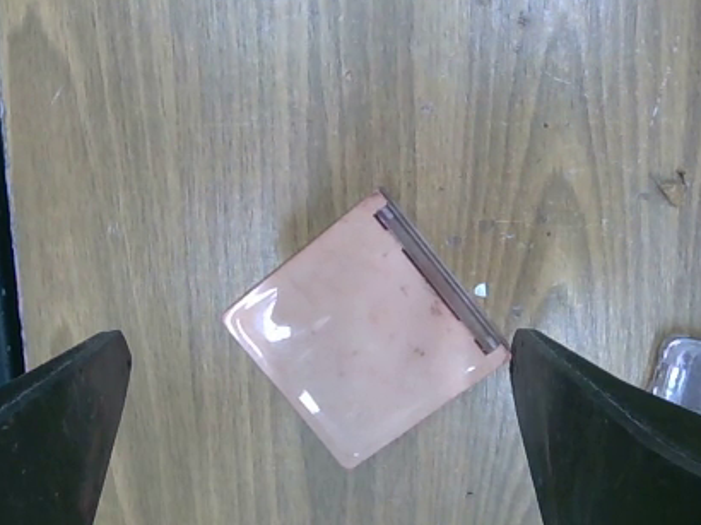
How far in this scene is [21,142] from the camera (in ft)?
0.75

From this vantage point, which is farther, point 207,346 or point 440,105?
point 207,346

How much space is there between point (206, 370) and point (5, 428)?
0.458 ft

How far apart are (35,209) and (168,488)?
11.1cm

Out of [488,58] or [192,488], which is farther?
[192,488]

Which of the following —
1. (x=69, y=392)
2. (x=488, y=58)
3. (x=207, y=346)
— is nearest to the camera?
(x=69, y=392)

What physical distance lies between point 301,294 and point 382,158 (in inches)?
1.96

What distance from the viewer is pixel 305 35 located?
20.8cm

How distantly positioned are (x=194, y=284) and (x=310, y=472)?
78 mm

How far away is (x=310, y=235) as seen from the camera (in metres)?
0.22

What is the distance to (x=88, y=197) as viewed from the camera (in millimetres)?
229

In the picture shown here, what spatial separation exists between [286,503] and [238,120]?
0.14m

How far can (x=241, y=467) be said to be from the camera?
24.0cm

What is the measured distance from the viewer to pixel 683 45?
0.19 metres

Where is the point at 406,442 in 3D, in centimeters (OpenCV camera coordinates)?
(1.9, 6.1, 22.9)

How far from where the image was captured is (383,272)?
0.21 meters

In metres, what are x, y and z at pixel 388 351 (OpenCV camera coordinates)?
(0.012, 0.028, 0.211)

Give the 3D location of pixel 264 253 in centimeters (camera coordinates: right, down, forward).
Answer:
(-2.9, -0.3, 22.3)

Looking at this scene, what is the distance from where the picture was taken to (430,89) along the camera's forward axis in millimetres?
205

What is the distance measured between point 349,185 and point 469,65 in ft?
0.17

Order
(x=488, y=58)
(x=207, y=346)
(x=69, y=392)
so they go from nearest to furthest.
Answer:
(x=69, y=392), (x=488, y=58), (x=207, y=346)

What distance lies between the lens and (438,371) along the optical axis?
0.690 feet
